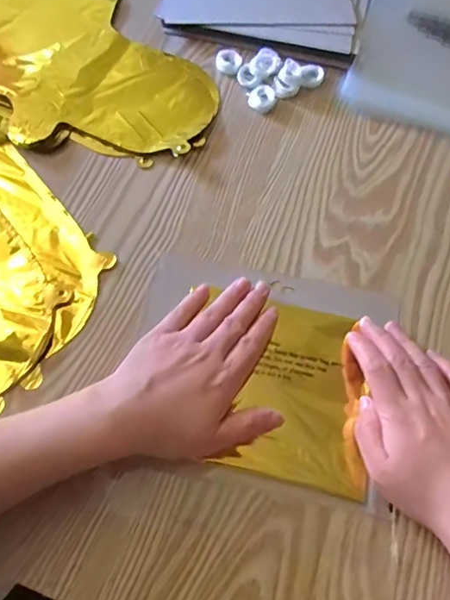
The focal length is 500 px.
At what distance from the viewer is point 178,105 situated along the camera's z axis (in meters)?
0.47

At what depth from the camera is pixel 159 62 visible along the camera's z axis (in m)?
0.49

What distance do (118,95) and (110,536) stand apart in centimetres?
37.8

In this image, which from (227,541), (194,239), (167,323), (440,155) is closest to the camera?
(227,541)

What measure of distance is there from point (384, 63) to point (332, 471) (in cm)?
40.1

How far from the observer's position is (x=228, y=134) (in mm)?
463

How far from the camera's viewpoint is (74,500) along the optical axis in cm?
32.5

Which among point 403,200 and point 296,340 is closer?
point 296,340

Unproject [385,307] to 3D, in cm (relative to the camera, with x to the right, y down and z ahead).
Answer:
(12.6, 0.6, 40.2)

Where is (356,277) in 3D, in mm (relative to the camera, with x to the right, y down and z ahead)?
(106, -19, 414)

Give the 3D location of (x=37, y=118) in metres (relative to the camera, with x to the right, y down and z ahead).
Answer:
(-0.171, -0.165, 0.446)

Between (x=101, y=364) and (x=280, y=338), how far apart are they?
0.443 feet

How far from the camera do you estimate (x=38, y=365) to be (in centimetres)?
36.2

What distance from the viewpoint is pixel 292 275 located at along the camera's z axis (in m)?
0.41

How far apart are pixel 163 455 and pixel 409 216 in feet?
0.95

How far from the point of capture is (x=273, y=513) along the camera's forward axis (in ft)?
1.10

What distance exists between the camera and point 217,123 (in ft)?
1.53

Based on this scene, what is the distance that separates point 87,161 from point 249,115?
6.23 inches

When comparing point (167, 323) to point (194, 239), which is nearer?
point (167, 323)

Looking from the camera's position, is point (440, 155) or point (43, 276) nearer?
point (43, 276)

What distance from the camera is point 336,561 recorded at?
12.89 inches

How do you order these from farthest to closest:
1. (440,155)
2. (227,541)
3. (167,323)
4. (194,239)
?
1. (440,155)
2. (194,239)
3. (167,323)
4. (227,541)

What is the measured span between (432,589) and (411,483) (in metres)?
0.07
